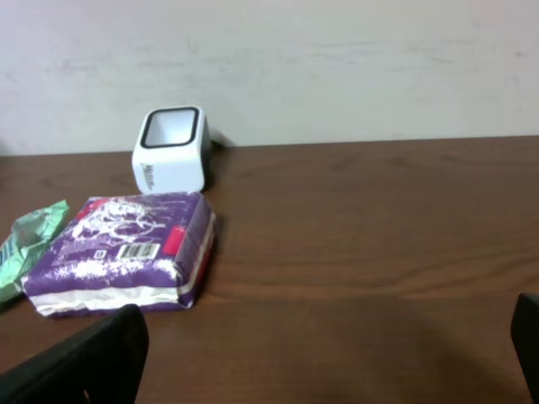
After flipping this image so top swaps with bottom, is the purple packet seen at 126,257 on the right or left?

Left

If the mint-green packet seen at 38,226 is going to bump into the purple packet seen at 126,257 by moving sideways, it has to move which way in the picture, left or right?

Right

